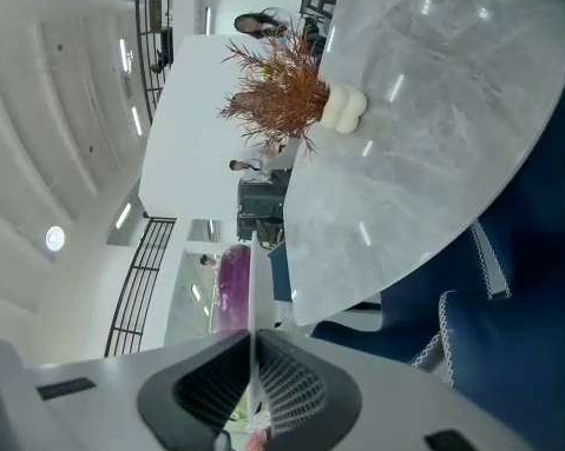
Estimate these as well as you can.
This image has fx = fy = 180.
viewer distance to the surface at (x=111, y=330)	237 centimetres
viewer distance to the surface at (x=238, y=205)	350 centimetres
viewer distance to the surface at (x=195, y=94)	244 centimetres
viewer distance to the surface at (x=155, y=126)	267 centimetres
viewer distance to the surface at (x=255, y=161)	308 centimetres
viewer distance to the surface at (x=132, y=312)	281 centimetres
